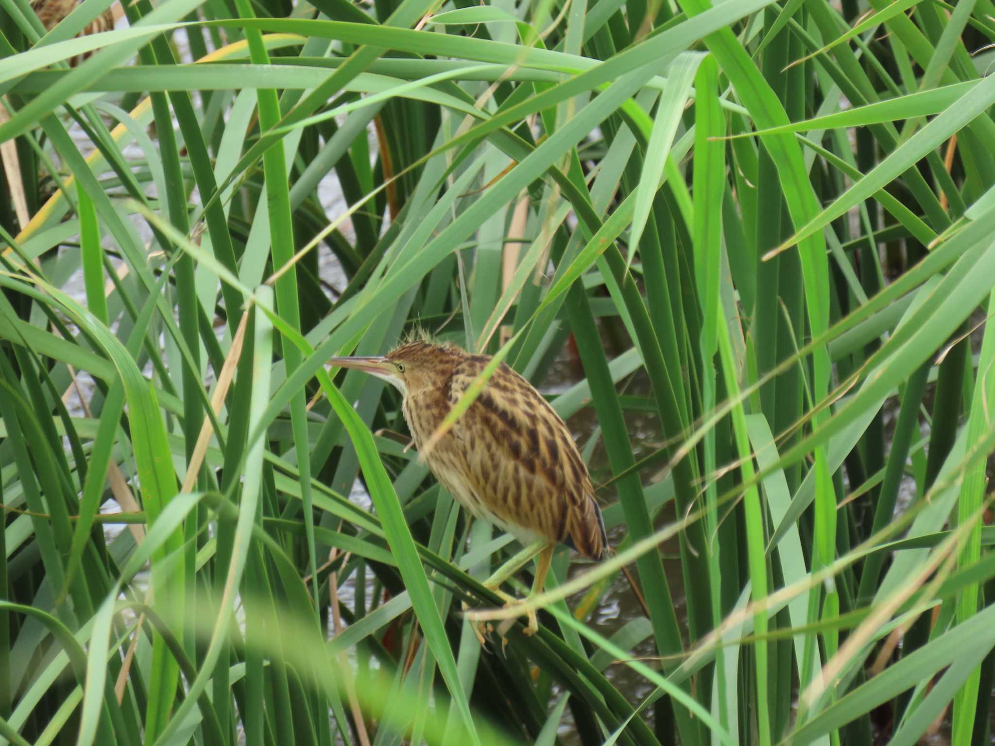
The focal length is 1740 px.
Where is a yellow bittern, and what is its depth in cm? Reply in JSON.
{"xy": [496, 452], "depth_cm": 129.9}
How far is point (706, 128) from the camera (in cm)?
91.6
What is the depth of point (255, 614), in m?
1.039
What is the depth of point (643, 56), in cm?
86.0
